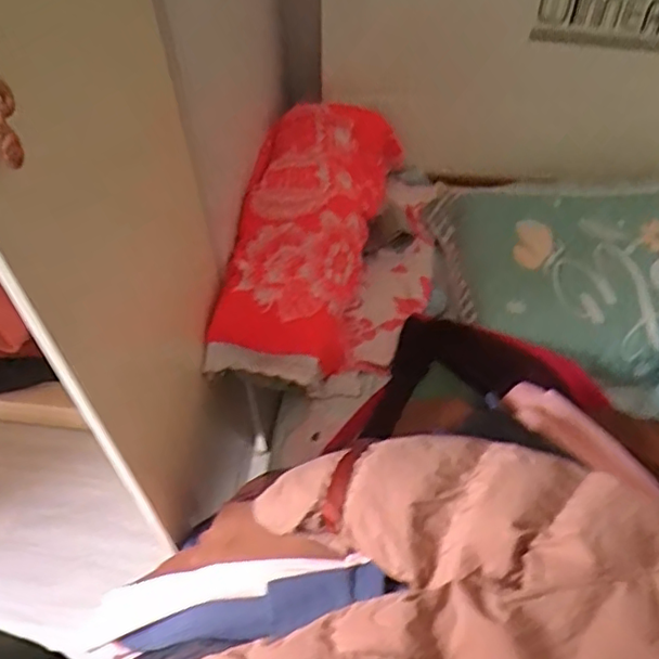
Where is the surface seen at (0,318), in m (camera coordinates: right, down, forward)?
(-0.666, -0.023, 1.311)

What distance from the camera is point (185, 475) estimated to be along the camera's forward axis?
4.614ft

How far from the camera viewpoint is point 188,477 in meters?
1.409

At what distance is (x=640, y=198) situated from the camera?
3.749ft

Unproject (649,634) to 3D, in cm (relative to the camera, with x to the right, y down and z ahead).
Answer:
(25.5, 24.3, 51.7)

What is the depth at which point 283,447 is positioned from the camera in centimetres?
104.3

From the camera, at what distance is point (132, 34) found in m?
0.672

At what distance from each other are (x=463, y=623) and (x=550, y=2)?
38.57 inches

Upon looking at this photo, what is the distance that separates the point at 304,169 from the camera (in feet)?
3.557

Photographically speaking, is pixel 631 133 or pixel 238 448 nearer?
pixel 631 133

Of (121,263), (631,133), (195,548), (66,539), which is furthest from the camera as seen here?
(66,539)

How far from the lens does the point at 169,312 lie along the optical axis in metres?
1.200

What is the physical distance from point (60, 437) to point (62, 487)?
11.7 centimetres

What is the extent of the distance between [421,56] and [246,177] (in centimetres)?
45.0

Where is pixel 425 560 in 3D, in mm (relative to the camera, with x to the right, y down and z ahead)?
(95, 229, 641)

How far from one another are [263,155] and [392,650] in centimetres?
83.3

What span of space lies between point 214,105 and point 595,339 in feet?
2.225

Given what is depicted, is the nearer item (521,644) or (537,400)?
(521,644)

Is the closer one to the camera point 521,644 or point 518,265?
point 521,644

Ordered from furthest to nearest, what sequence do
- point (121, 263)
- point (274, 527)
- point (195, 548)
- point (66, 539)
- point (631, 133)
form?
1. point (66, 539)
2. point (631, 133)
3. point (121, 263)
4. point (195, 548)
5. point (274, 527)

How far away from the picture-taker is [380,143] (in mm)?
1203

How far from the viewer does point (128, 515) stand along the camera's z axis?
53.64 inches

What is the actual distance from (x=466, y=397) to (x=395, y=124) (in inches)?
25.55
